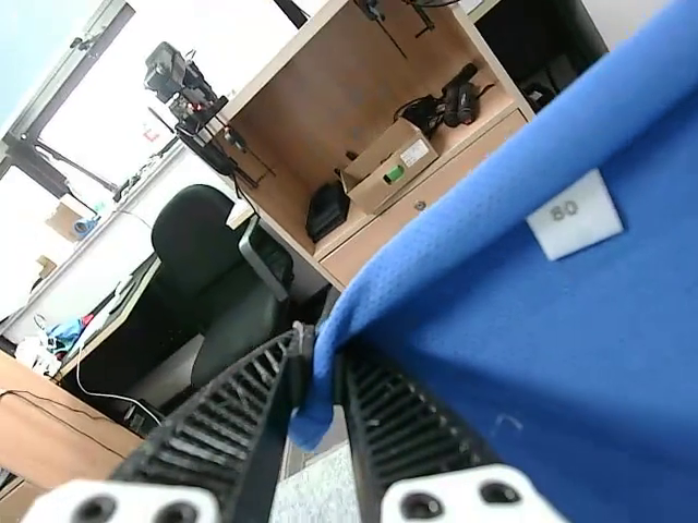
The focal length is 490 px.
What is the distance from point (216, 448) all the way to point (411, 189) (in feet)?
3.597

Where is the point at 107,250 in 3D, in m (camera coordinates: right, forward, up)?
(-1.037, 2.270, 0.027)

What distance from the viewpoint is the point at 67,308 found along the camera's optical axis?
8.002ft

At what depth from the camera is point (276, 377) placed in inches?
4.33

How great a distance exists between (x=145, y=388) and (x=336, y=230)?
1356 millimetres

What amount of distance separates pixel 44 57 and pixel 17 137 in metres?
0.394

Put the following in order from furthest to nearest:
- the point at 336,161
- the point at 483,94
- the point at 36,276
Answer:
the point at 36,276 > the point at 336,161 > the point at 483,94

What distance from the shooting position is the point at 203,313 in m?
2.050

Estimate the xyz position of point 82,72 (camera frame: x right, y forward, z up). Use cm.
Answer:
(-97.4, 192.1, 70.8)

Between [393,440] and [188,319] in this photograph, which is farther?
[188,319]

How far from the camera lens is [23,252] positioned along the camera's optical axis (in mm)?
2369

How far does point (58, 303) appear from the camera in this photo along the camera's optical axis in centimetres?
242.7

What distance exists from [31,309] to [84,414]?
0.904m

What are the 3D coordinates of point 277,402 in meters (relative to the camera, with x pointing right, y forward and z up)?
(-0.012, 0.107, -0.032)

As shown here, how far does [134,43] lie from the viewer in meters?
1.861

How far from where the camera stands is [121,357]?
210.6 cm

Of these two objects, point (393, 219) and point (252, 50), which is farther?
point (252, 50)

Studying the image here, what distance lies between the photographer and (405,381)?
0.108m

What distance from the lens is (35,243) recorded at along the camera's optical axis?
7.682 feet

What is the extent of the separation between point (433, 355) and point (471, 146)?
1.027m

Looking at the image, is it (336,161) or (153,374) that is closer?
(336,161)

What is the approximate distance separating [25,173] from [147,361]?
965 millimetres

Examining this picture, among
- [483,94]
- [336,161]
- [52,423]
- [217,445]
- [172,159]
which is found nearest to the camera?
[217,445]
